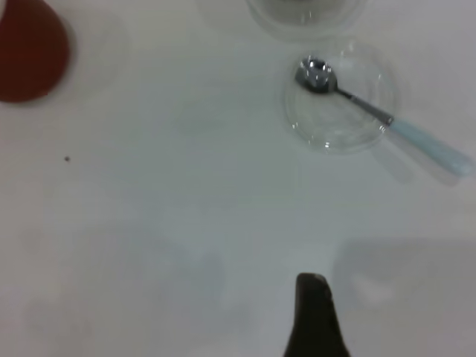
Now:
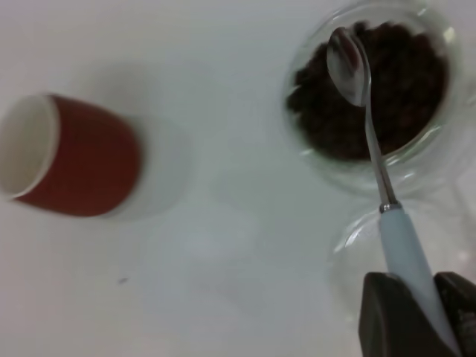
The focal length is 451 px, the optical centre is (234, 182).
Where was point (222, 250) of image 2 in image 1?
[172, 105]
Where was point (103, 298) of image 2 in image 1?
[46, 177]
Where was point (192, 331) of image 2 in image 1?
[153, 179]
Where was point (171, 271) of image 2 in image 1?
[122, 134]
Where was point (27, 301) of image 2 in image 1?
out of view
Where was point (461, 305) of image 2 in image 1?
on the gripper
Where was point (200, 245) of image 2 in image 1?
[149, 105]
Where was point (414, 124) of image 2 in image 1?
out of view
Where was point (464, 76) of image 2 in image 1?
out of view
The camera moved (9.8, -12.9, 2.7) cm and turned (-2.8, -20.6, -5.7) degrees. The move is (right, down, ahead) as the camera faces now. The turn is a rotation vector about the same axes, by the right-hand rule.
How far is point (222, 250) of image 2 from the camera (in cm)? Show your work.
Match in image 1: (172, 105)
Lens distortion: small
Without the rotation = (172, 105) rotated by (2.8, 20.6, 5.7) degrees = (346, 83)
Parallax in y = 83 - 250 = -167 px
Pixels from centre = 83 - 182 = -99 px
Depth = (focal length * move down - pixels from centre * move ahead) / parallax = (451 * (-12.9) - (-99) * 2.7) / (-167) = (-5817.9 - (-267.3)) / (-167) = -5550.6 / (-167) = 33.2 cm
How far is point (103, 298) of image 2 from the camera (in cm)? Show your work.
Match in image 1: (46, 177)
Lens distortion: small
Without the rotation = (46, 177) rotated by (2.8, 20.6, 5.7) degrees = (220, 146)
Parallax in y = 146 - 298 = -152 px
Pixels from centre = 146 - 182 = -36 px
Depth = (focal length * move down - pixels from centre * move ahead) / parallax = (451 * (-12.9) - (-36) * 2.7) / (-152) = (-5817.9 - (-97.2)) / (-152) = -5720.7 / (-152) = 37.6 cm
